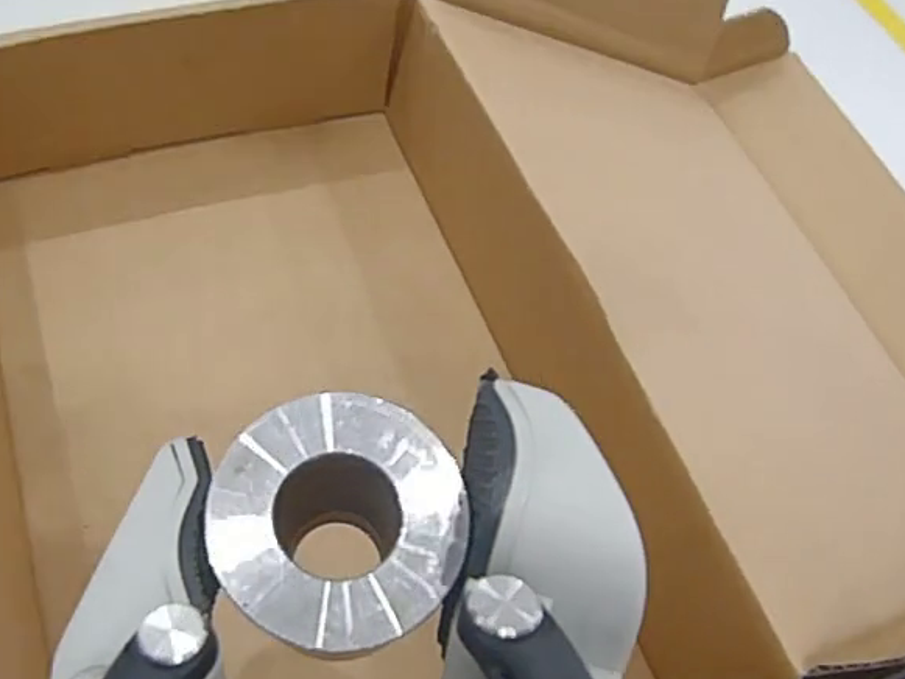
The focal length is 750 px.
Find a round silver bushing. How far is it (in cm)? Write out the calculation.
Position in the image: (337, 447)
Edges: (336, 393), (336, 656)
Span in pixels = 656 − 393 = 263 px
Physical span ≈ 4.0 cm
Distance = focal length × physical span ÷ span in pixels = 750 × 4.0 ÷ 263 = 11.4 cm
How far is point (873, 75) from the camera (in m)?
1.486
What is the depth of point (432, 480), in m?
0.114
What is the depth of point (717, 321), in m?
0.280
